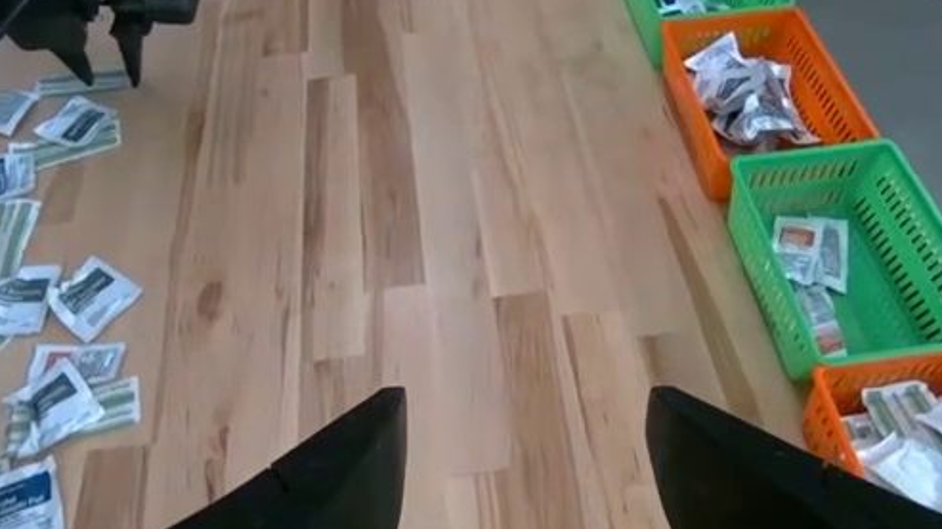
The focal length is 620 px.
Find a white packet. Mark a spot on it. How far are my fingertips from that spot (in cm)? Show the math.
Where the fingertips would meet: at (538, 409), depth ≈ 10.9 cm
White packet: at (98, 293), depth ≈ 43.8 cm
Ahead = object depth − fingertip depth = 43.8 − 10.9 = 32.9 cm
Right of the fingertips ≈ -28.1 cm
Down from the fingertips ≈ -2.6 cm
Distance = √(ahead² + right² + down²) = √(32.9² + (-28.1)² + (-2.6)²) = 43.3 cm
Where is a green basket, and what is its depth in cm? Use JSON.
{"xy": [918, 306], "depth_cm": 38.8}
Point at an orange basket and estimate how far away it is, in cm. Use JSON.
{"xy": [774, 33], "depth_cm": 49.4}
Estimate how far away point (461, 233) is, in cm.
45.5
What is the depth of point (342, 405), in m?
0.390
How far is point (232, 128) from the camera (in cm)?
52.0
